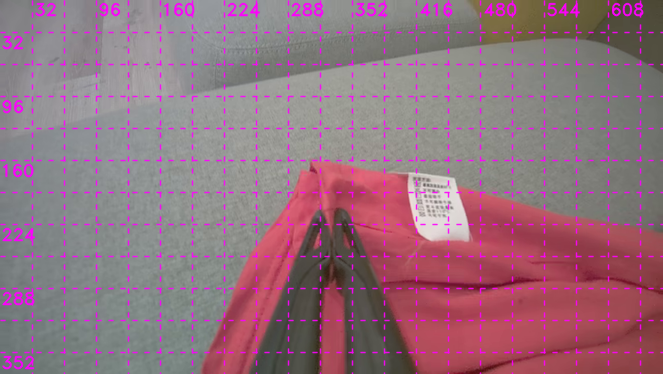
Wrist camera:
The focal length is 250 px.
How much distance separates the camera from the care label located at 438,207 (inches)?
5.3
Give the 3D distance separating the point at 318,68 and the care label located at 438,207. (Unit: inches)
13.4
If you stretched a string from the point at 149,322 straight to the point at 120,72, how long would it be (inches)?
39.3
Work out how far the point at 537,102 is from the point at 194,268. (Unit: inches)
13.4
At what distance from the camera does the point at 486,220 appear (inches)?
5.3
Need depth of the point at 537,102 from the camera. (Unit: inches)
10.1
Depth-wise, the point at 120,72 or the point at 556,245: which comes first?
point at 556,245
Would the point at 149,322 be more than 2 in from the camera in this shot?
yes
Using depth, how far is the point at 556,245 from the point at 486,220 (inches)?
1.5
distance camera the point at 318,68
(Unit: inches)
15.5
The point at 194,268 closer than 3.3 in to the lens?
no
